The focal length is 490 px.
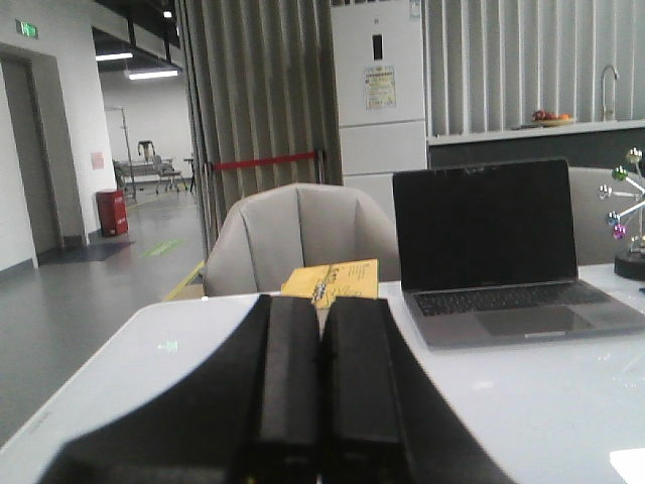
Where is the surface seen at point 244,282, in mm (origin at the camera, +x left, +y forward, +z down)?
(177, 1108, 142)

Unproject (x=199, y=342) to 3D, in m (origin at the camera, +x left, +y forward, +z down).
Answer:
(0.181, 0.720, 0.178)

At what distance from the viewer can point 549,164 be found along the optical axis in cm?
83.2

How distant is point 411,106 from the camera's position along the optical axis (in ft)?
10.13

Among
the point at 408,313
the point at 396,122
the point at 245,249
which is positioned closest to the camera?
the point at 408,313

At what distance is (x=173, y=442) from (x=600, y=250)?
1171 mm

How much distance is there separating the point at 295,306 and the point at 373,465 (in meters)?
0.05

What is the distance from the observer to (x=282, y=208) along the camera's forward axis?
1192mm

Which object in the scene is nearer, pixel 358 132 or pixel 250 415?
pixel 250 415

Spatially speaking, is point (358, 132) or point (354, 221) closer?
point (354, 221)

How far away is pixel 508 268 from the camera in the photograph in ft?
2.74

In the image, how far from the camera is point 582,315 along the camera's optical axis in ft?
2.25

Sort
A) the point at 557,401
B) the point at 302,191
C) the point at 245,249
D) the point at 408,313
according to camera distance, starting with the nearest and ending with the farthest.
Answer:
the point at 557,401 → the point at 408,313 → the point at 245,249 → the point at 302,191

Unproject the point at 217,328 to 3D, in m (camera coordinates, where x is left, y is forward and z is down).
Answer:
(0.164, 0.767, 0.168)

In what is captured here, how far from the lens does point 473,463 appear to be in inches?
2.60

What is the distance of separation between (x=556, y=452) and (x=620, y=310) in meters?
0.34

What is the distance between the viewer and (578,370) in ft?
1.83

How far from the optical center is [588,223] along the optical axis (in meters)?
1.09

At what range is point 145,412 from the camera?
69mm

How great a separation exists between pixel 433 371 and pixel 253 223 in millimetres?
667

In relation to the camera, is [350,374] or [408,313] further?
[408,313]

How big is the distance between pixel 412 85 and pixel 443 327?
2605mm

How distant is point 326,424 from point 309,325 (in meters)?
0.03
